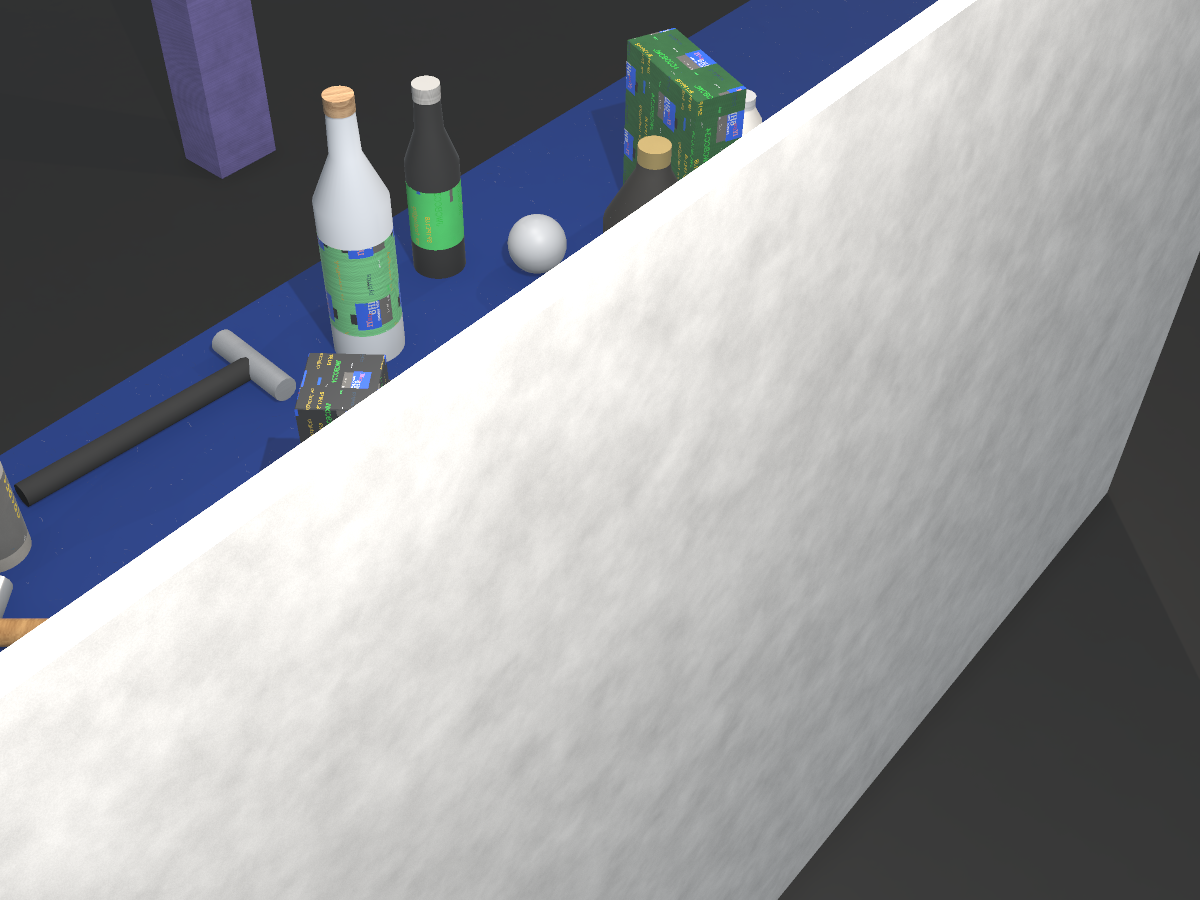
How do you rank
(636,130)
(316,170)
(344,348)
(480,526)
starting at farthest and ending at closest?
(316,170) → (636,130) → (344,348) → (480,526)

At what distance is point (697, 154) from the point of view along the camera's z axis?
1.526 metres

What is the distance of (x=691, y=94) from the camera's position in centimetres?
148.8

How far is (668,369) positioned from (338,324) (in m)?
0.662

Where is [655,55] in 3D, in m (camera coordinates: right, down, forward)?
(0.061, -0.431, 1.546)

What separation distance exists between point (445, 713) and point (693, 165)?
32.87 inches

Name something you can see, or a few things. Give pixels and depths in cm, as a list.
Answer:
- ball (537,243): 156.8 cm
- hammer (162,416): 140.6 cm

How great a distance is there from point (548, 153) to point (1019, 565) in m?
0.937

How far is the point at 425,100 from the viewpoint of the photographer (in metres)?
1.463

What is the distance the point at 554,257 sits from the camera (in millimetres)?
1581

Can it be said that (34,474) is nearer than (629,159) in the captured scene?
Yes

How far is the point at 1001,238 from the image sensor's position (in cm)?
130.1

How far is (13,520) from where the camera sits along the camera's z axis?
4.163 ft

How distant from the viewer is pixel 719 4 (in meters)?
3.664

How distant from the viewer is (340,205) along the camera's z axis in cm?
136.2

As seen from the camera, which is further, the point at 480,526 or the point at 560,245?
the point at 560,245

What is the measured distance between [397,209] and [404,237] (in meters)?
1.366

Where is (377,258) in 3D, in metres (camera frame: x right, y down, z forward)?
(-0.222, -0.191, 1.410)
